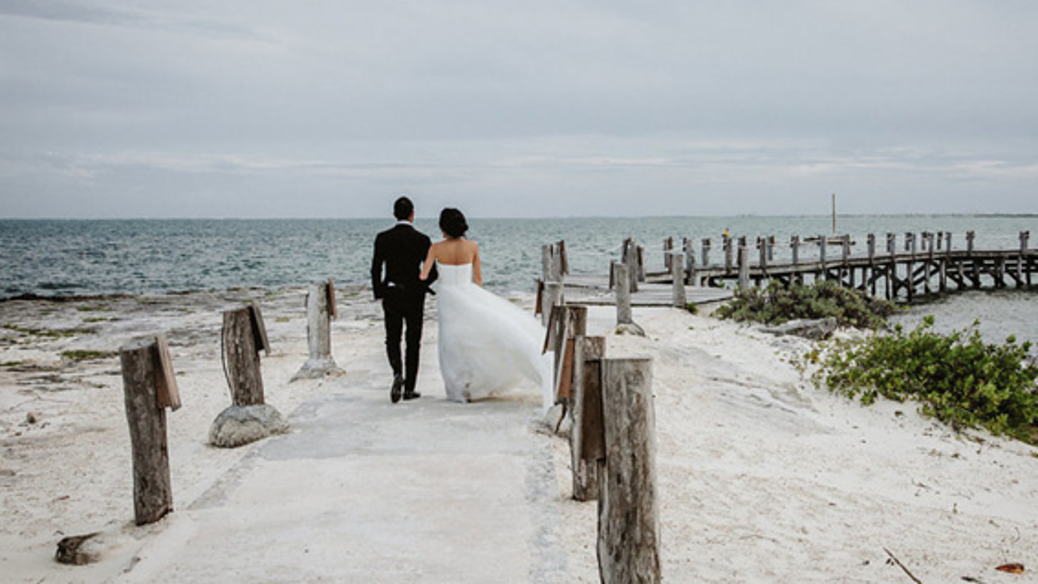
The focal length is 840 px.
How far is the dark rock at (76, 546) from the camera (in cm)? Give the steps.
Endpoints: (57, 542), (97, 536)
Actual span ≈ 23.0 cm
Span in pixels = sqrt((97 - 57)^2 + (542 - 536)^2) = 40 px
Depth = focal length * actual span / span in pixels = 840 * 23.0 / 40 = 483.0 cm
